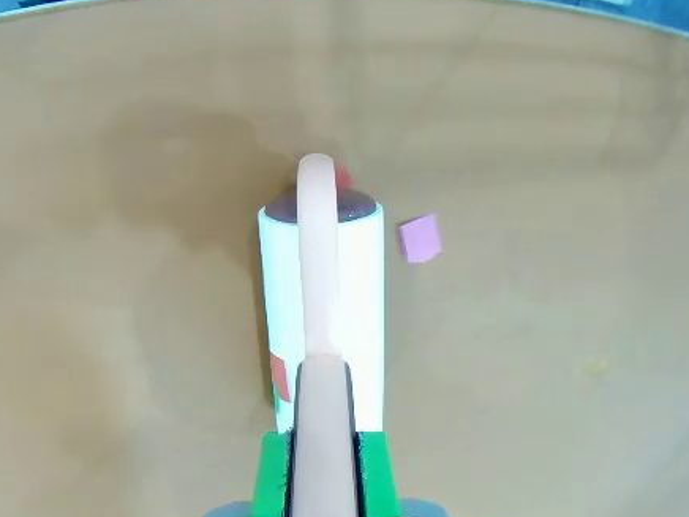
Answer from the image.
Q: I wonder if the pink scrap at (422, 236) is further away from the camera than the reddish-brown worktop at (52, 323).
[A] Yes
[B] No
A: [A]
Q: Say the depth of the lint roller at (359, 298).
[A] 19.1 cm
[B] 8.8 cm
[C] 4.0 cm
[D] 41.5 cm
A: [A]
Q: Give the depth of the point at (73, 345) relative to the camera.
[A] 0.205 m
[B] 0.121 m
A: [A]
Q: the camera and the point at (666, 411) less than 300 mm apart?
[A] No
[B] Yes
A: [A]
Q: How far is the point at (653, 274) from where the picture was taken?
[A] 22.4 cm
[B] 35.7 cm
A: [B]
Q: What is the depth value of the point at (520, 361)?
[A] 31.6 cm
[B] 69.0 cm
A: [A]
